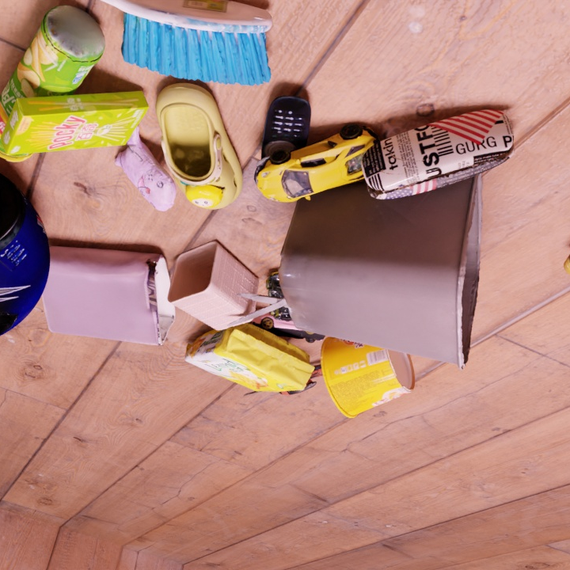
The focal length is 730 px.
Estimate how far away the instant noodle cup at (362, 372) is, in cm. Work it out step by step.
Opposite edges: (322, 375), (414, 375)
Physical span ≈ 15.0 cm
Apparent span = 414 - 322 = 92 px
Distance = focal length * physical span / apparent span = 730 * 15.0 / 92 = 119.0 cm
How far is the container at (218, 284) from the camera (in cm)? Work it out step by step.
Opposite edges: (178, 256), (244, 316)
Physical span ≈ 13.6 cm
Apparent span = sqrt((244 - 178)^2 + (316 - 256)^2) = 89 px
Distance = focal length * physical span / apparent span = 730 * 13.6 / 89 = 111.6 cm
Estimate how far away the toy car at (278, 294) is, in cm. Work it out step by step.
Opposite edges: (272, 269), (283, 321)
Physical span ≈ 8.2 cm
Apparent span = sqrt((283 - 272)^2 + (321 - 269)^2) = 53 px
Distance = focal length * physical span / apparent span = 730 * 8.2 / 53 = 112.9 cm
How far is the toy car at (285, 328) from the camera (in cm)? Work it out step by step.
Opposite edges: (266, 315), (322, 340)
Physical span ≈ 10.0 cm
Apparent span = sqrt((322 - 266)^2 + (340 - 315)^2) = 61 px
Distance = focal length * physical span / apparent span = 730 * 10.0 / 61 = 119.7 cm
